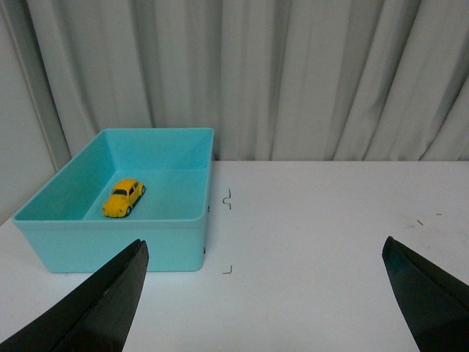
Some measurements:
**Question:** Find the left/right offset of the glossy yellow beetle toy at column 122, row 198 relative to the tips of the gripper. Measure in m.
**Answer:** Left by 0.198 m.

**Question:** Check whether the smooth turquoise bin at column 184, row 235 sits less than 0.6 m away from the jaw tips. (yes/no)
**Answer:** Yes.

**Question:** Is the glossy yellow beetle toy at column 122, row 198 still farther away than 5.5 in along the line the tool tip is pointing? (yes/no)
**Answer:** Yes.

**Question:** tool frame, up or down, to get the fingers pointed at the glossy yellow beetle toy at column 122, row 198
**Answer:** Down.

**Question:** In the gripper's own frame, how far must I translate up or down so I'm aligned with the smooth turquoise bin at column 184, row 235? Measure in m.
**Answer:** Down by 0.169 m.

